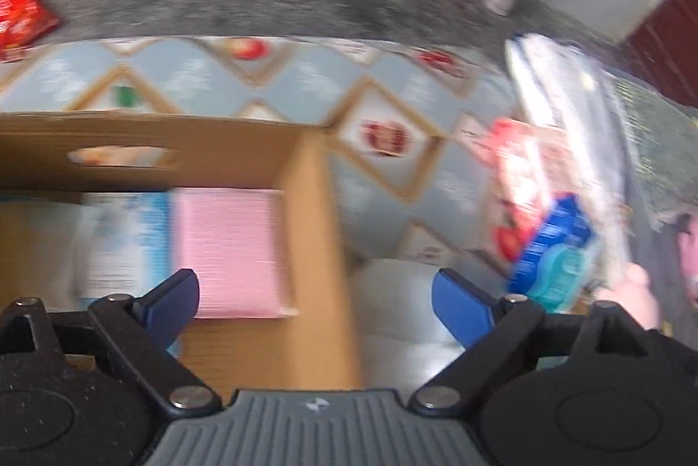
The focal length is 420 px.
[request] how wide is the pink soft pack @ (226,231), more than 19 cm?
[reply] no
[request] depth of the pink soft pack @ (226,231)
Give it in centimeters. Digits only.
[reply] 31.7
